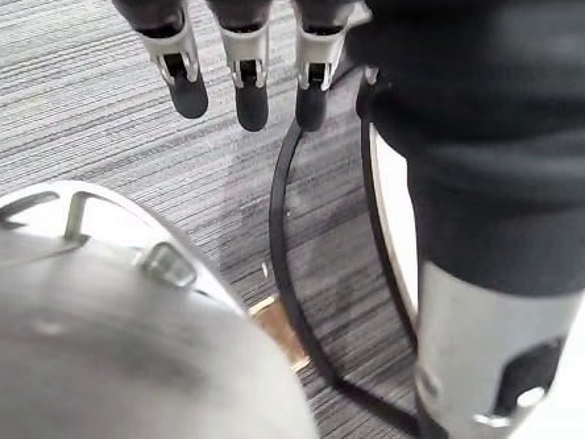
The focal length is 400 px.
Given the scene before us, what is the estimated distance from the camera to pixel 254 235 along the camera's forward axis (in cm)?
55.7

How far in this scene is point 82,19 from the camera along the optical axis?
539 mm

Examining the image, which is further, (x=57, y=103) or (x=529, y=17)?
(x=57, y=103)

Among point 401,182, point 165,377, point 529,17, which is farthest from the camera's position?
point 401,182

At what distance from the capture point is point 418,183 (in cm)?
6.9

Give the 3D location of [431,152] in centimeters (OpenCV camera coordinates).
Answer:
(2.1, -1.0, 6.1)

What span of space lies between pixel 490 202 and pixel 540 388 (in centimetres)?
4.5

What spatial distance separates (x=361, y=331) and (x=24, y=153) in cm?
50.0

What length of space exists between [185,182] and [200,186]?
21mm

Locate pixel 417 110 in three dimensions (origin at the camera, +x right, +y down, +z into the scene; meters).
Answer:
(0.019, -0.017, 0.061)

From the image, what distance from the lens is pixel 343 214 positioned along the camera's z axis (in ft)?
1.950

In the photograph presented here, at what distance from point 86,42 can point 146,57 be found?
3.05 inches

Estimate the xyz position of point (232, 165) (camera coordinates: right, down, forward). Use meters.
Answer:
(-0.085, -0.076, 0.564)

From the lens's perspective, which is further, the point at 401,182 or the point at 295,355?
the point at 295,355

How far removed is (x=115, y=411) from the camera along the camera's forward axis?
12.0 cm

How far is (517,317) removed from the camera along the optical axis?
70 millimetres

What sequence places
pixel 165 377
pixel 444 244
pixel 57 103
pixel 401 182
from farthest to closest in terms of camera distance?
1. pixel 57 103
2. pixel 401 182
3. pixel 165 377
4. pixel 444 244

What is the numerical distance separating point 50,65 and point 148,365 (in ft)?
1.705

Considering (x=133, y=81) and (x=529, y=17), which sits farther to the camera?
(x=133, y=81)

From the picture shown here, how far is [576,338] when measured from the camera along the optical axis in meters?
0.218

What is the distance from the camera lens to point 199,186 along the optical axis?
54.7cm

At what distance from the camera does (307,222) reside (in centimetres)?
57.9
